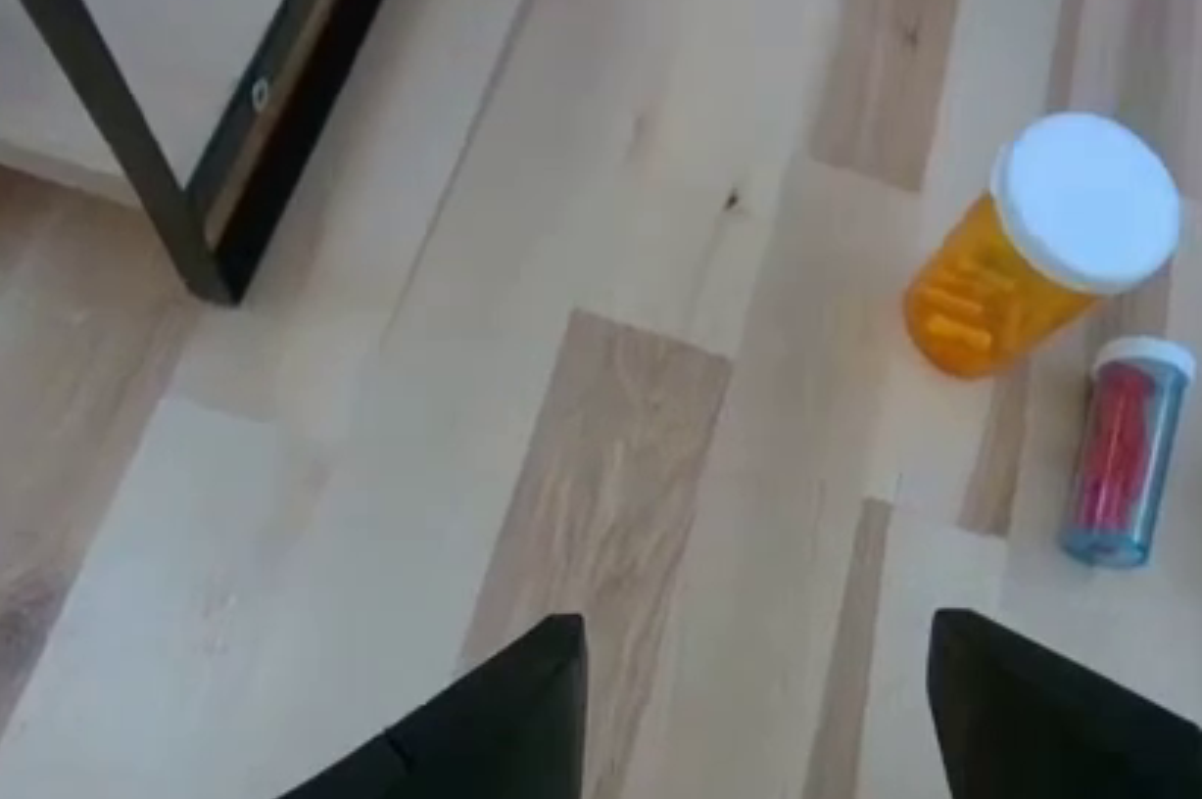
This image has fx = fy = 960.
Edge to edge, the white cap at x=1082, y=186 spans 4.5cm.
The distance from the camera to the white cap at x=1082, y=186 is 22.3cm.
